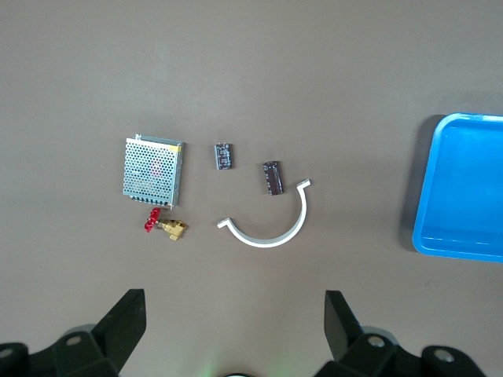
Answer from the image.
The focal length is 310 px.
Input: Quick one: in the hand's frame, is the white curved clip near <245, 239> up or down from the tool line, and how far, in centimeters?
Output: Move 7 centimeters down.
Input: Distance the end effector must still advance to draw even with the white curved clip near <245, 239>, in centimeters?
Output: 44 centimeters in the pointing direction.
